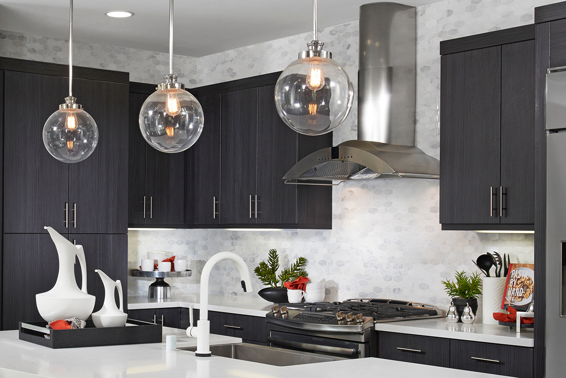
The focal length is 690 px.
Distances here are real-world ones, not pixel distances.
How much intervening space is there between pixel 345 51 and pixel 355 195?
3.27 feet

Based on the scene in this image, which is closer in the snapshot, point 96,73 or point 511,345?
point 511,345

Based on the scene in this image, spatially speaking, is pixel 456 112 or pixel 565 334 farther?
pixel 456 112

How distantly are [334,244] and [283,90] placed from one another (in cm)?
290

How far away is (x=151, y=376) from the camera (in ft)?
7.13

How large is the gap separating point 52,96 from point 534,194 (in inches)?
123

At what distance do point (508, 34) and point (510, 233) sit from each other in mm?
1080

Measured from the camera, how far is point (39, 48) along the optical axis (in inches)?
201

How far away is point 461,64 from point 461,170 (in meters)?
0.58

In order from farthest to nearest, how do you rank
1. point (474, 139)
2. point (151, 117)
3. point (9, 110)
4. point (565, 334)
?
point (9, 110) → point (474, 139) → point (565, 334) → point (151, 117)

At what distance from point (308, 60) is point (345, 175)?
7.92 feet

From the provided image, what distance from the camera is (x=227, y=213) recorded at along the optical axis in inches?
201

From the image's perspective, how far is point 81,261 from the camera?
3.13 metres

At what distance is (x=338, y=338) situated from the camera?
12.4 feet

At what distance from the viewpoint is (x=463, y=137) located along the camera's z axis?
3697mm

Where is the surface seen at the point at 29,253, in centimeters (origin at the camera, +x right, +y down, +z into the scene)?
(-167, 42, 453)

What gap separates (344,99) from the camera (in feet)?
6.66

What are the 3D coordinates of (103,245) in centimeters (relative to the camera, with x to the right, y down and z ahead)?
(-126, 40, 482)

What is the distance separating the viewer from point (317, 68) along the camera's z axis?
79.0 inches

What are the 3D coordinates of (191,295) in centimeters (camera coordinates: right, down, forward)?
(-75, 87, 563)

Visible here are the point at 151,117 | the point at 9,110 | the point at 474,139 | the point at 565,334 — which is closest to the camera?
the point at 151,117

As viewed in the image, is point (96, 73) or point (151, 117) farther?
point (96, 73)

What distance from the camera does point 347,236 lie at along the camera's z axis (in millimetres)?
4707
